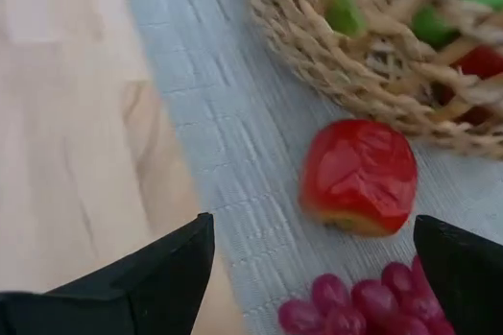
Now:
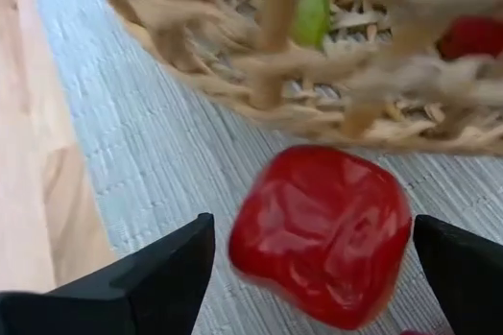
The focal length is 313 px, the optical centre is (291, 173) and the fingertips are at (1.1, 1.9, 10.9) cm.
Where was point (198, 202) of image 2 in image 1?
[262, 152]
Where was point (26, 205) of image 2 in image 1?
[106, 122]
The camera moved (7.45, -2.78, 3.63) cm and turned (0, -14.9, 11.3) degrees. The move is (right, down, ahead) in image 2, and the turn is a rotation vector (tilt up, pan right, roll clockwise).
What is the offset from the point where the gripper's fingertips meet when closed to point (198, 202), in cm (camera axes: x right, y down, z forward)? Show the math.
Match in image 1: (262, 152)
Lens distortion: small
Corrected for the turn = (262, 152) rotated by (0, 14.9, -11.3) degrees = (340, 150)
Shift in x = 340 − 198 = 142 px
Pixels from centre = 340 − 291 = 49 px
Depth = (focal length × move right − pixels from centre × move ahead) / shift = (313 × 7.45 − 49 × 3.63) / 142 = (2331.85 − 177.87) / 142 = 2153.98 / 142 = 15.2 cm
Right of the camera = (x − centre x) × depth / focal length = (198 − 291) × 15.2 / 313 = -4.5 cm
Down from the camera = (y − centre y) × depth / focal length = (202 − 173) × 15.2 / 313 = 1.4 cm
From the fingertips = (right, down, depth) − fingertips = (-4.5, 1.4, 15.2) − (1.1, 1.9, 10.9) = (-5.6, -0.5, 4.3) cm
Would the fingertips close on that exact spot? no
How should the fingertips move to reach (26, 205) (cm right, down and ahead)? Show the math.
Match in image 1: (106, 122)
Lens distortion: small
Corrected for the turn = (106, 122) rotated by (0, 14.9, -11.3) degrees = (197, 153)
Shift in x = 197 − 26 = 171 px
Pixels from centre = 197 − 291 = -94 px
Depth = (focal length × move right − pixels from centre × move ahead) / shift = (313 × 7.45 − (-94) × 3.63) / 171 = (2331.85 − (-341.22)) / 171 = 2673.07 / 171 = 15.6 cm
Right of the camera ≈ -13.4 cm
Down from the camera ≈ 1.6 cm
From the fingertips = (right, down, depth) − fingertips = (-13.4, 1.6, 15.6) − (1.1, 1.9, 10.9) = (-14.5, -0.3, 4.7) cm
Would the fingertips close on that exact spot? no
